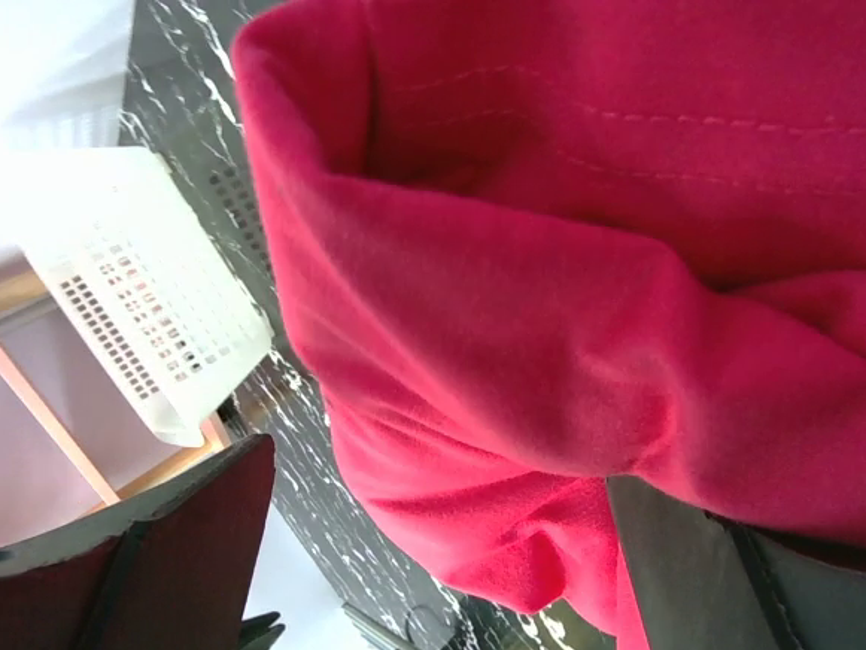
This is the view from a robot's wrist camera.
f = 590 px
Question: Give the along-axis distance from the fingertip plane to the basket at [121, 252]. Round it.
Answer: Roughly 26 centimetres.

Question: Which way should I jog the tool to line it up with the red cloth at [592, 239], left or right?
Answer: Right.

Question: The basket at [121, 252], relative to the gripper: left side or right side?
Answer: The answer is left.

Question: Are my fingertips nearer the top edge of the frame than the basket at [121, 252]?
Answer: No.

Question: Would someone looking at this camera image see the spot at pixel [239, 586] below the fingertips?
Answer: Yes.

